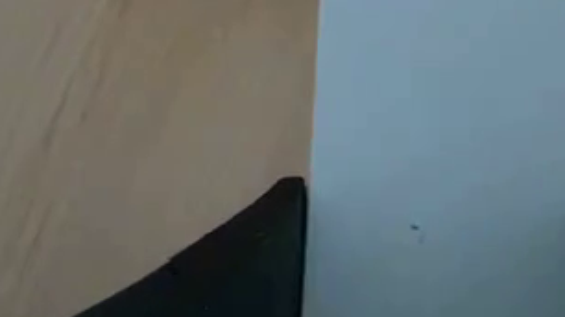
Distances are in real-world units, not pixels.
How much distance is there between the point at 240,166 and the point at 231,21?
2.9 cm

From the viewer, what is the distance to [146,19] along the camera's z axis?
0.12 meters

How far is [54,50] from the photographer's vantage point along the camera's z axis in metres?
0.12

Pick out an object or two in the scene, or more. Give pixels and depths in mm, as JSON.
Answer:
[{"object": "white flat strip", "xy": [447, 89], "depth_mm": 104}]

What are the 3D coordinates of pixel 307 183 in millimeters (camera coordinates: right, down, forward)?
(5, 4, 111)

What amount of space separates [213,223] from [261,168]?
0.01 metres

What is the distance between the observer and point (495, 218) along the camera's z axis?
9.9cm

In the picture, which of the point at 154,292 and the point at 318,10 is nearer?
the point at 154,292

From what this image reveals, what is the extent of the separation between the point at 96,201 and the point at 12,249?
1.6 centimetres

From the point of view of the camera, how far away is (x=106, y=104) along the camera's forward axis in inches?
4.71

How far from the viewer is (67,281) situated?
11.3 cm

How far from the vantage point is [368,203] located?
0.337 feet

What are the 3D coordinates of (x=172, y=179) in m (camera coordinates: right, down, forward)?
(-0.019, 0.004, 0.115)

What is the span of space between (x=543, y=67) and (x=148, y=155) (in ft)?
0.24

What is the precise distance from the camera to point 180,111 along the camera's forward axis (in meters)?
0.12

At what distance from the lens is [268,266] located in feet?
0.27

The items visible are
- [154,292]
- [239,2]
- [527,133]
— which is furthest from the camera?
[239,2]

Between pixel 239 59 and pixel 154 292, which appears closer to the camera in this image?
pixel 154 292
